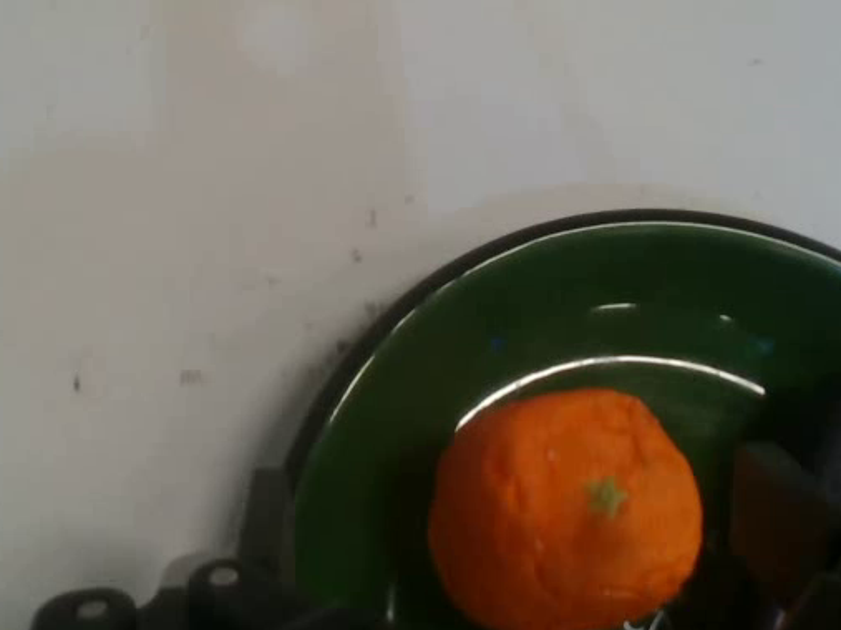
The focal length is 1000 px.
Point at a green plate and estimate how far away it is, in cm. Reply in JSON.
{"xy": [707, 315], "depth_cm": 27.9}
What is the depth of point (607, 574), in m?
0.209
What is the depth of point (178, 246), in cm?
28.2
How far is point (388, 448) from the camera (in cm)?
25.7
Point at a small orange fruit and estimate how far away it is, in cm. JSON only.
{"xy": [566, 511], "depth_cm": 21.3}
